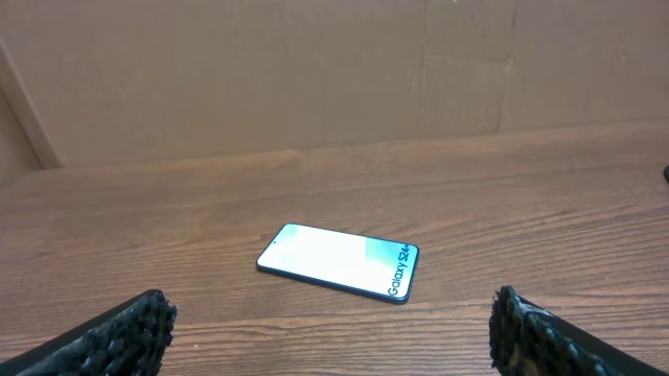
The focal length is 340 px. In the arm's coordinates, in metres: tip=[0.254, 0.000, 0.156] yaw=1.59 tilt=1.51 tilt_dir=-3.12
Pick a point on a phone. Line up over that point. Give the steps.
Phone: at (340, 262)
Spot straight below the gripper: below the image
Error right in the image: about -0.004 m
Error up in the image: about 0.194 m
Image right, in the arm's axes = (cos(yaw), sin(yaw)) = (cos(1.59), sin(1.59)) = (-0.019, 1.000)
Image up, in the arm's axes = (-sin(yaw), cos(yaw)) = (-1.000, -0.019)
Move = error right * image right + error up * image up = -0.004 * (-0.019, 1.000) + 0.194 * (-1.000, -0.019) = (-0.194, -0.008) m
New position = tip + move = (0.254, 0.000) + (-0.194, -0.008) = (0.060, -0.008) m
Length of the move = sqrt((-0.194)^2 + (-0.008)^2) = 0.194 m
Lined up before moving (within 0.02 m)? 0.194 >= 0.02, so no
